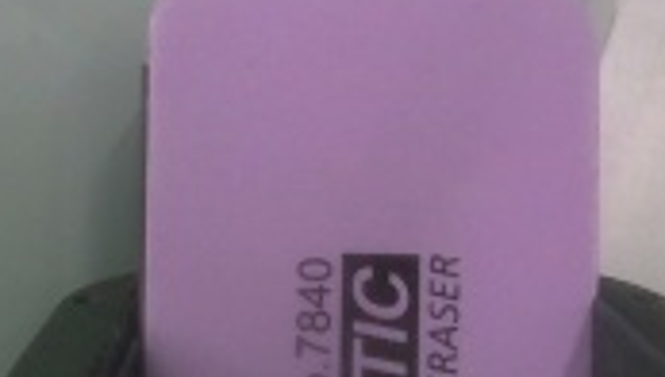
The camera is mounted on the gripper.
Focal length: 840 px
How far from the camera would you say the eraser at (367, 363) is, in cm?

Approx. 8.0 cm

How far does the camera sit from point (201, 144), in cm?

Approx. 8.5 cm

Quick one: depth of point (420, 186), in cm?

Approx. 8.6 cm

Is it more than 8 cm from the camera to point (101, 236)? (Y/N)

Y

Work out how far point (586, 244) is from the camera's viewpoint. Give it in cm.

Approx. 8.7 cm

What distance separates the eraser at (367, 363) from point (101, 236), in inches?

Approx. 1.8 in

